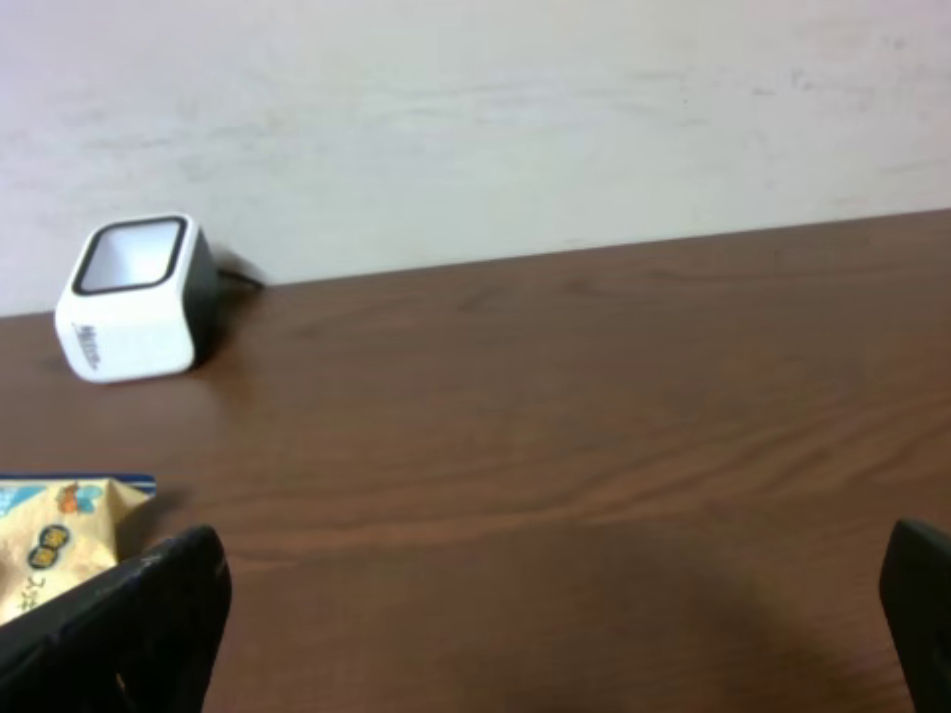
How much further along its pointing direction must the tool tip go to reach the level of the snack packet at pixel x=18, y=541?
14.7 centimetres or so.
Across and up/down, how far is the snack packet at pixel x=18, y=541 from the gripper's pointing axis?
Move 23.3 centimetres to the left and 12.0 centimetres down.
